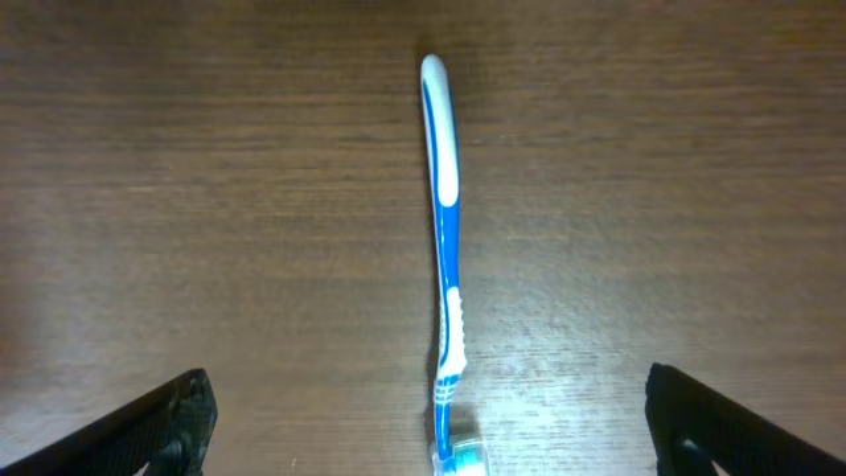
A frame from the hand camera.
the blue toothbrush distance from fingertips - 10.4 cm.
